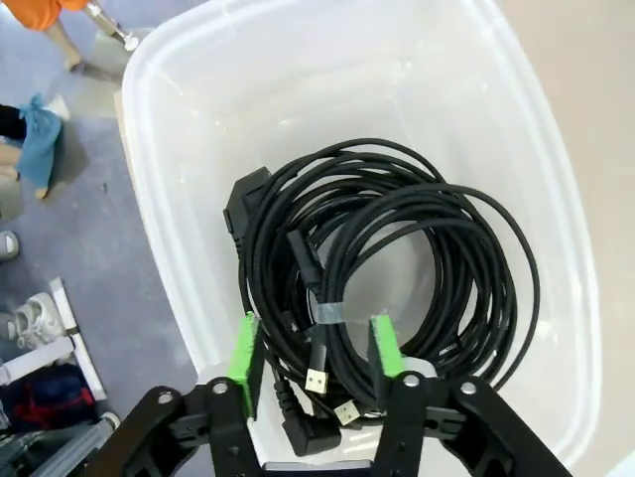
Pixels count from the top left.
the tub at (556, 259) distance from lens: 0.175 m
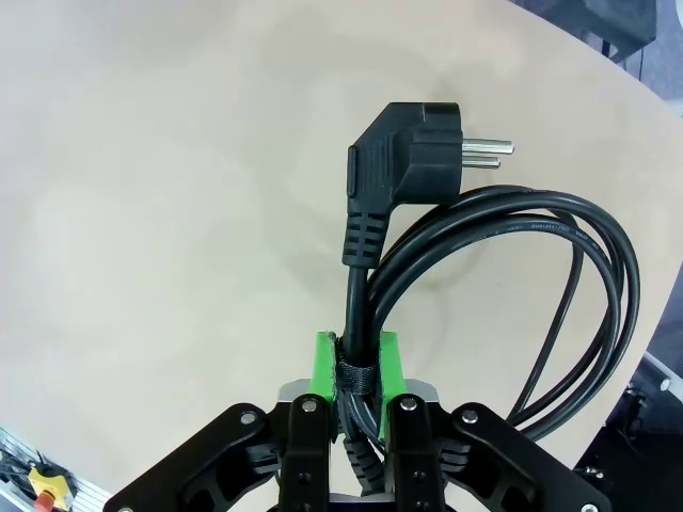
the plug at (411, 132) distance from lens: 0.110 m
